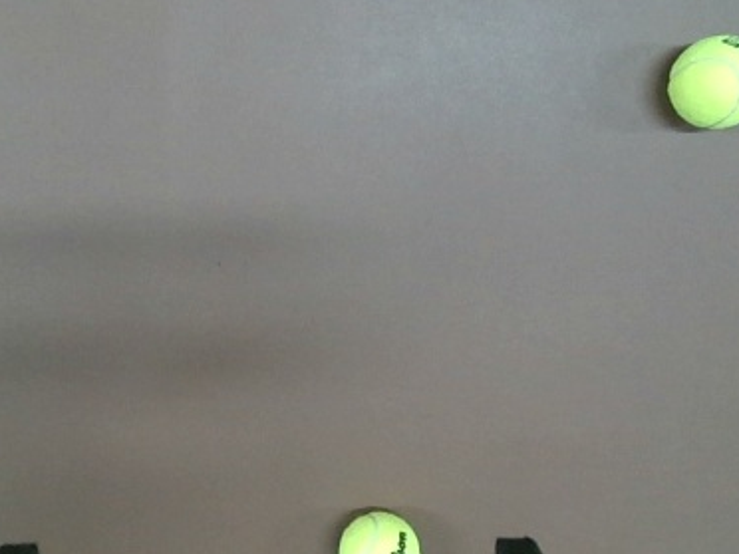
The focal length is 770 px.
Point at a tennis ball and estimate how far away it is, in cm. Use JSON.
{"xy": [720, 78], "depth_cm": 54.1}
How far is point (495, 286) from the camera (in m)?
0.63
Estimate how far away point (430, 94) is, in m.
0.60
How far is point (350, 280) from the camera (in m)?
0.63
